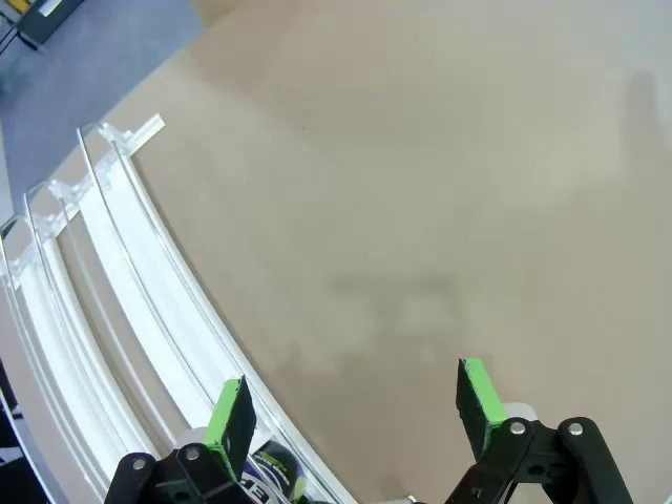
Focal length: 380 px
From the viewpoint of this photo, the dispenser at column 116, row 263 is 272 mm away.
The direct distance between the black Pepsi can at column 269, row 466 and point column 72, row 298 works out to 228 mm.
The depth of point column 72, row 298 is 275 mm.
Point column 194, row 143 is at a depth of 277 mm.
